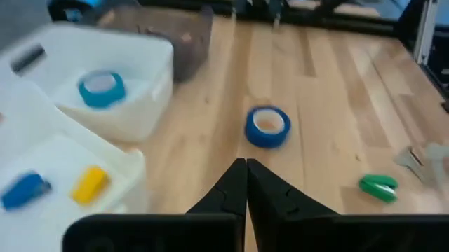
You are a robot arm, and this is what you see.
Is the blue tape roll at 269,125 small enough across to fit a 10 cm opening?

Yes.

